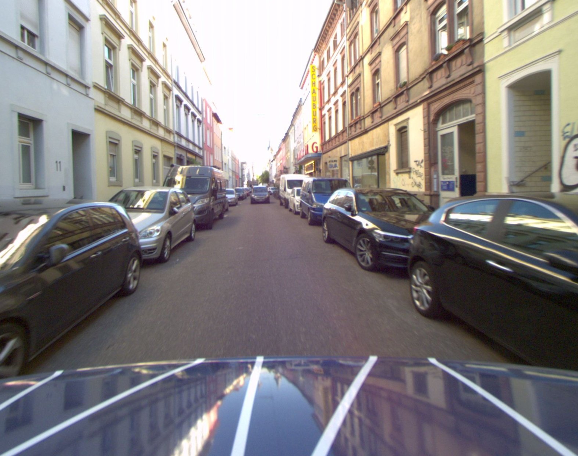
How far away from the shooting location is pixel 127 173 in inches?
556

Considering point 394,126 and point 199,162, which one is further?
point 199,162

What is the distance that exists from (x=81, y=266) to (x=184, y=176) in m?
9.52

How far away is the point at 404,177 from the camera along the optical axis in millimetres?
14252

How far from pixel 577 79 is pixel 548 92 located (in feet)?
6.33

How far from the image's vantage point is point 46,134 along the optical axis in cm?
850

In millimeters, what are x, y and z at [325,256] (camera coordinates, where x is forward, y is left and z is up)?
(8118, -796, -636)

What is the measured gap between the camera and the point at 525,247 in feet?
9.03

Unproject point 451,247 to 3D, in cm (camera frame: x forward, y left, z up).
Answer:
(375, -169, -19)

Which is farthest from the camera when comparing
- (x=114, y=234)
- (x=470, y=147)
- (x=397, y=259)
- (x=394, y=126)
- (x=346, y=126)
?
(x=346, y=126)

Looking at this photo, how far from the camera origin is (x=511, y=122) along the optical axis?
8.26 m

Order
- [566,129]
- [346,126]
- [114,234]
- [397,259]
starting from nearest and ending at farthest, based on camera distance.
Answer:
[114,234] < [397,259] < [566,129] < [346,126]

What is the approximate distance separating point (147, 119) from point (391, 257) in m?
15.5

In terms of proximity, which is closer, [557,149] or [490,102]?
[557,149]

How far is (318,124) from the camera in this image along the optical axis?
31682 mm

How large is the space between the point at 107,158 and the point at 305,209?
8.14m

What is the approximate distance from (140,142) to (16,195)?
891 centimetres

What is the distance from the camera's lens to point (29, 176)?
8.25 m

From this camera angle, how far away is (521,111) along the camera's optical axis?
27.0 feet

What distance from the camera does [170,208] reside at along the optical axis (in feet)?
25.7

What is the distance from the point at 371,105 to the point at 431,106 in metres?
6.68

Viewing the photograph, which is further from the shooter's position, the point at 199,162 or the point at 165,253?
the point at 199,162

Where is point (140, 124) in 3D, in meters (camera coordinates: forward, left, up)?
(15.52, 7.41, 5.09)
